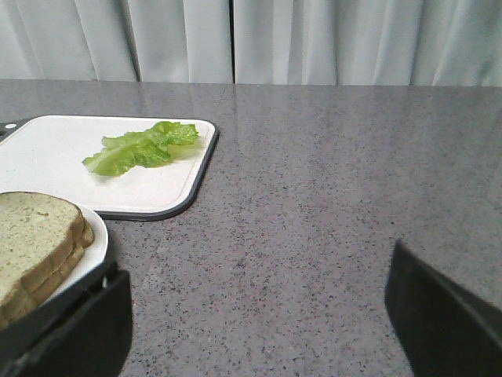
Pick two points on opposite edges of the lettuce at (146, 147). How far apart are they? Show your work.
Physical size ≈ 15.0 cm
Edge pixels: (84, 164), (198, 133)
Size in the image = √((198 - 84)² + (164 - 133)²) = 118 px
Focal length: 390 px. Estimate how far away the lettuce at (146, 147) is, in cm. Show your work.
Depth = focal length × physical size / size in the image = 390 × 15.0 / 118 = 49.6 cm
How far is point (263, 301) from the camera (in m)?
0.327
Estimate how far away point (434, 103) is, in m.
0.670
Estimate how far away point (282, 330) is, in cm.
30.3
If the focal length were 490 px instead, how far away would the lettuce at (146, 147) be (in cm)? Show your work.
Depth = focal length × physical size / size in the image = 490 × 15.0 / 118 = 62.3 cm
